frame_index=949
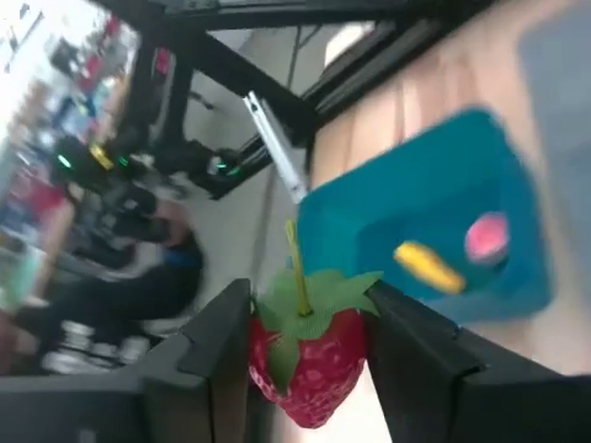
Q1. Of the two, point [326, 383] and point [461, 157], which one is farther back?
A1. point [461, 157]

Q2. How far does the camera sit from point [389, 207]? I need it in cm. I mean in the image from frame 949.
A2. 36.5

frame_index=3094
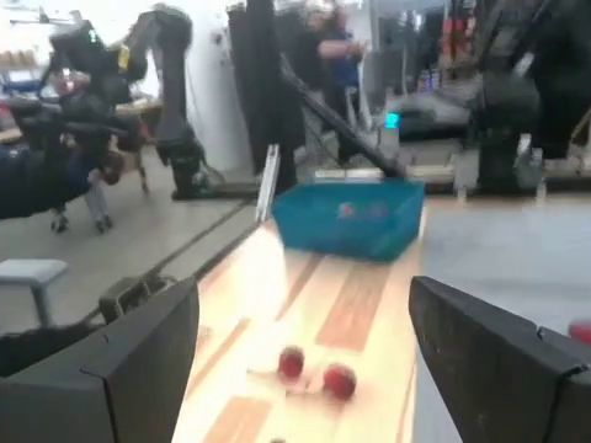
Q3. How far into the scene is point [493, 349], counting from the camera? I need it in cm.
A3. 7.6

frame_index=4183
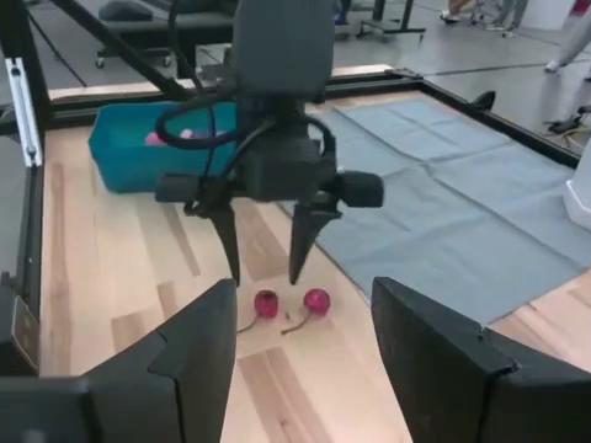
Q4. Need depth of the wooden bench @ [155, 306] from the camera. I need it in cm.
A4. 34.4

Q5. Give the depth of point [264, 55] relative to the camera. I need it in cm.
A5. 23.3

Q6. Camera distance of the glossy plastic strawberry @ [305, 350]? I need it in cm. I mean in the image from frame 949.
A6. 9.0

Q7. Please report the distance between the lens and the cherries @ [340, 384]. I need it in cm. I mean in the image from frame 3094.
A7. 30.0

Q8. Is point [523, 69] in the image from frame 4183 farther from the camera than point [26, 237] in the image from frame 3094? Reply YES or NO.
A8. YES

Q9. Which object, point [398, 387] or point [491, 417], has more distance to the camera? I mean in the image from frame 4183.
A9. point [398, 387]

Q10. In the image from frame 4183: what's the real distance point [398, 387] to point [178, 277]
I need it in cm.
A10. 31.5

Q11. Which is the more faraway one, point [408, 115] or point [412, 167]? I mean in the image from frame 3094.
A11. point [408, 115]

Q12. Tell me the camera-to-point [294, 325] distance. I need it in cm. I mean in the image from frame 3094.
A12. 40.0

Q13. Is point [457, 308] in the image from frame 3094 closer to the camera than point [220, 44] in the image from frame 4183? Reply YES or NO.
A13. YES

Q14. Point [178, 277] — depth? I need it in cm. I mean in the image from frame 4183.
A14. 37.5

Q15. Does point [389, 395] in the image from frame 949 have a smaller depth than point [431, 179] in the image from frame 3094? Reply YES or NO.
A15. YES

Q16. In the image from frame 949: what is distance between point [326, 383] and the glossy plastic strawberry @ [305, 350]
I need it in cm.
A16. 0.9

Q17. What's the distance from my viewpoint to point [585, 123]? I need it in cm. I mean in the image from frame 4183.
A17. 334.9

